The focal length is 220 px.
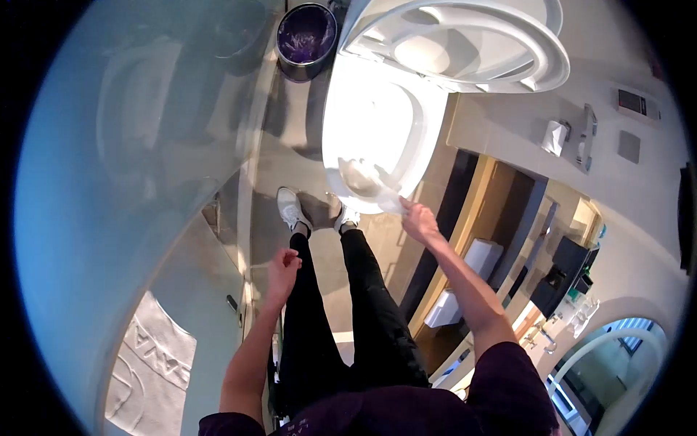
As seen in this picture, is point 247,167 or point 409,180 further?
point 247,167

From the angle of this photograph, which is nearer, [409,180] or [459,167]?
[409,180]

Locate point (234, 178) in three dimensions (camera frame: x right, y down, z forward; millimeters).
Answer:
(-554, -184, 898)

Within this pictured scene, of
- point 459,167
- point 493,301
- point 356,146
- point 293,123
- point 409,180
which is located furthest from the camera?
point 459,167

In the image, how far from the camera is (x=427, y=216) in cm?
48.8

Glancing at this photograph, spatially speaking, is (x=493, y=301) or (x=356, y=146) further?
(x=356, y=146)

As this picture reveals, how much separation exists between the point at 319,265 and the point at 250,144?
2.526 feet

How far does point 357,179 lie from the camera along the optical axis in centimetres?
71.5

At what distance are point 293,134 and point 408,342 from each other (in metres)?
0.889

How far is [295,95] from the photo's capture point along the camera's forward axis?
80.7 cm

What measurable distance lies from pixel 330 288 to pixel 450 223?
817mm

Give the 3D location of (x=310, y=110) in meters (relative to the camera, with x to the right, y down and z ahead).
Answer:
(-0.198, -0.476, 0.885)

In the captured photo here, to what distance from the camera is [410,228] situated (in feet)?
1.584

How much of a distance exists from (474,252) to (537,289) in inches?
20.19

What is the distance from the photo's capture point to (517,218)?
109.9 centimetres

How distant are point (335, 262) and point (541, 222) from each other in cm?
106.9

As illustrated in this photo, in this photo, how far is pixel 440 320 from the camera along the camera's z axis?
45.39 inches

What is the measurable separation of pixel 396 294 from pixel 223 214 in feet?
3.942

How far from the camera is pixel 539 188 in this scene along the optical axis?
100.7 cm

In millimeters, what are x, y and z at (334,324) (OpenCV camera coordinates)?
(-144, 711, 1377)

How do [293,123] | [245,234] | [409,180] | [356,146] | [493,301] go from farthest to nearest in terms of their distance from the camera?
[245,234] > [293,123] > [356,146] > [409,180] > [493,301]

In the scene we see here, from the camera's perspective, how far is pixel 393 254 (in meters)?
1.316

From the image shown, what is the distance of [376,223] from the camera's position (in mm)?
1178
